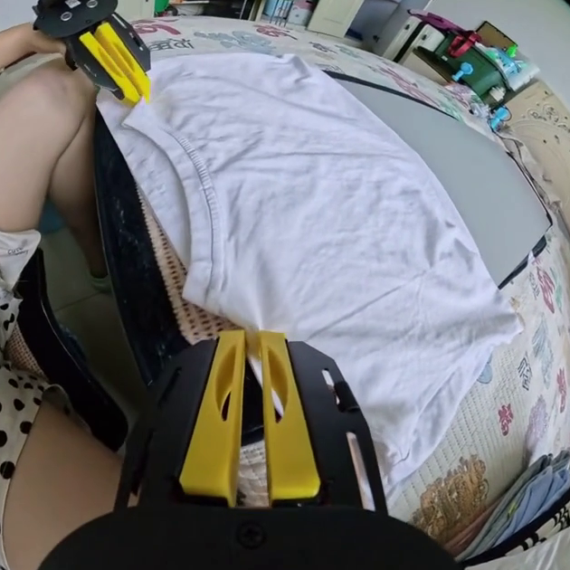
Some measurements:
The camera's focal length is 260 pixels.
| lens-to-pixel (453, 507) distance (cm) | 27.3 |
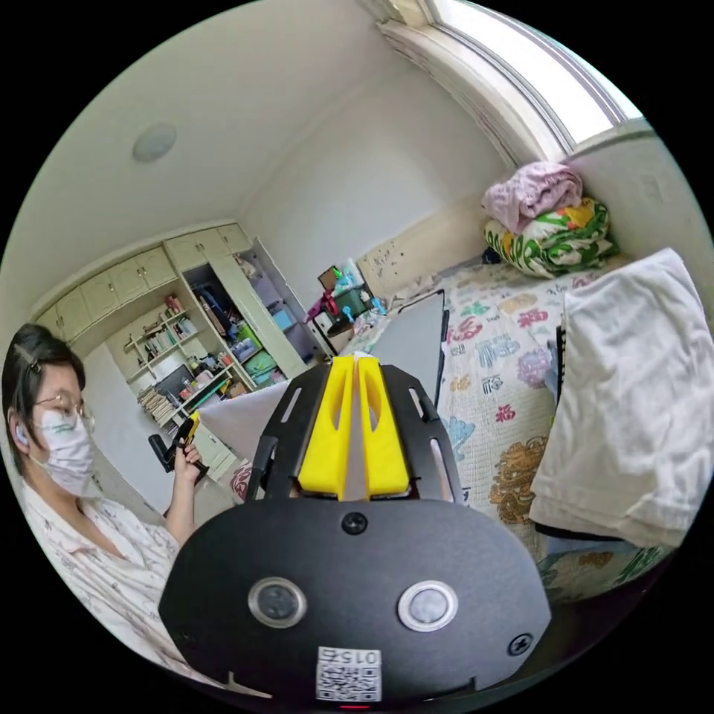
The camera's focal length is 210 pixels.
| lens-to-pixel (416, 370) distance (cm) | 107.4 |
